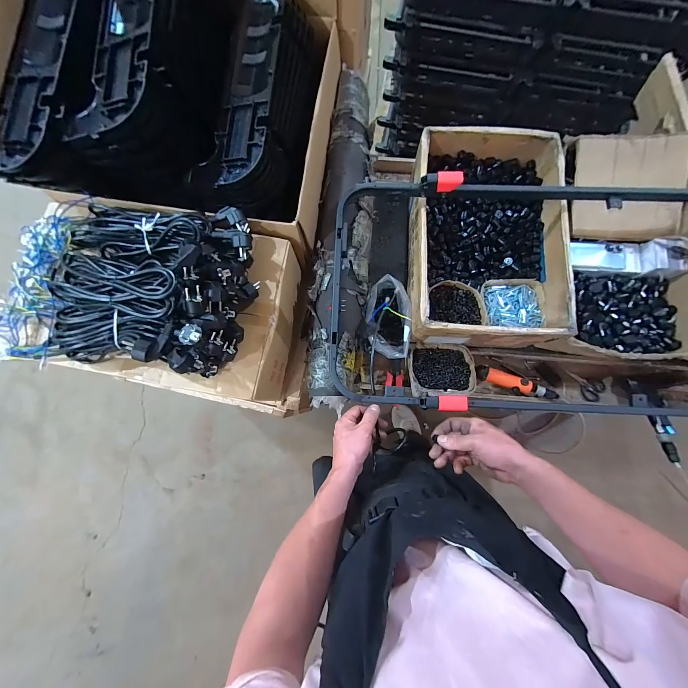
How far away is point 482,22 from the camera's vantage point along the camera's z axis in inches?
41.35

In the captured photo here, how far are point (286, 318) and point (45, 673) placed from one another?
6.896 ft

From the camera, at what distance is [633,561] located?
1.157 ft

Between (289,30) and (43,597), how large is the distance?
236.5 cm

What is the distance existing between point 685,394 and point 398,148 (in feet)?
5.148

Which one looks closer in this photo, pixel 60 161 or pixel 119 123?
pixel 119 123

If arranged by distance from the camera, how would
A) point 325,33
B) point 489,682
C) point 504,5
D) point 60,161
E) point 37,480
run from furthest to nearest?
point 37,480 → point 504,5 → point 325,33 → point 60,161 → point 489,682

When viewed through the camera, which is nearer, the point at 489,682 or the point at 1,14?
the point at 489,682

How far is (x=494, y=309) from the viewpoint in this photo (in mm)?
769

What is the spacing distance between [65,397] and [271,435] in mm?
1019

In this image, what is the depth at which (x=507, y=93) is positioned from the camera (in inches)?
49.37

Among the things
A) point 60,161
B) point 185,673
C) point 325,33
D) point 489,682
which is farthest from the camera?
point 185,673

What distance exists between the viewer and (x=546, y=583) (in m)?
0.254

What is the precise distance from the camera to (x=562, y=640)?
0.696ft

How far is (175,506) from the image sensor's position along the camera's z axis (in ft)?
4.664

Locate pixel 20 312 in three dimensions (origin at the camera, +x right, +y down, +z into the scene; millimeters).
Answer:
(-640, -61, 577)

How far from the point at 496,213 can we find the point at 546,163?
0.566ft

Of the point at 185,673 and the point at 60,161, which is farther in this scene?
the point at 185,673

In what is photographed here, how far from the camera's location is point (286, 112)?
0.607 m

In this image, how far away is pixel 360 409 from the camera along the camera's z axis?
0.601m

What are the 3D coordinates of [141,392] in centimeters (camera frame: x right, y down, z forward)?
(-103.4, 24.8, 149.0)

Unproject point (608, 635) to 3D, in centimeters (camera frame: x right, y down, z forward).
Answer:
(18.3, 20.1, 20.1)

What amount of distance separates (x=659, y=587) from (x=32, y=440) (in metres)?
2.237
